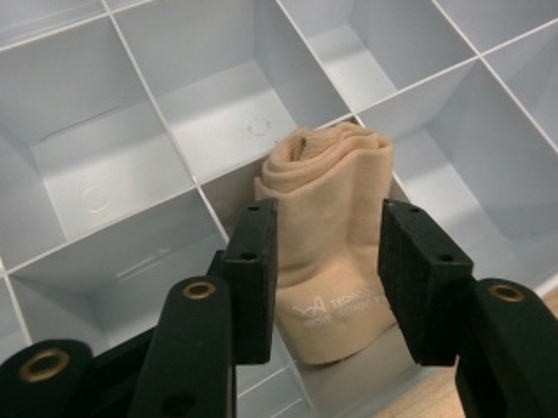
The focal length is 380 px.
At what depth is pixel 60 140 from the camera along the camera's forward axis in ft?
0.61

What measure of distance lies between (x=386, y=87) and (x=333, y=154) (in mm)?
106

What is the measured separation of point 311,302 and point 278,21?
115 millimetres

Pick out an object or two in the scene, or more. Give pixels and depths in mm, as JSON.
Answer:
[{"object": "rolled beige cloth", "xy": [325, 253], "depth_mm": 137}]

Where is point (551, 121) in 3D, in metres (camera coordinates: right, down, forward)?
(0.142, -0.046, 0.191)

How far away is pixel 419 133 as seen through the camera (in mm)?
197

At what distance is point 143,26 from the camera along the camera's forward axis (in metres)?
0.16

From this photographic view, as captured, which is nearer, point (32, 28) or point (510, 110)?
point (510, 110)

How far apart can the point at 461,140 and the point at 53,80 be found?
0.18 metres

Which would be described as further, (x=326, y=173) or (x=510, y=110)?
(x=510, y=110)

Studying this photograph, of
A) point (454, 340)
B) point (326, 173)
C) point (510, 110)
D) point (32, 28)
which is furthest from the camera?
point (32, 28)

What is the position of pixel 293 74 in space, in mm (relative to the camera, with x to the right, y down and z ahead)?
(7, -60, 168)

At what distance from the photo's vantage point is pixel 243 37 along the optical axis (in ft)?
0.62

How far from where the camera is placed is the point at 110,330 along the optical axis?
16.0 cm

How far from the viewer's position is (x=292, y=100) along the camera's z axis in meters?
0.18

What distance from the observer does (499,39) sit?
19.7cm

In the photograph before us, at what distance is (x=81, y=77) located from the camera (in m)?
0.16

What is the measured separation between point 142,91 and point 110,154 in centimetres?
3.4
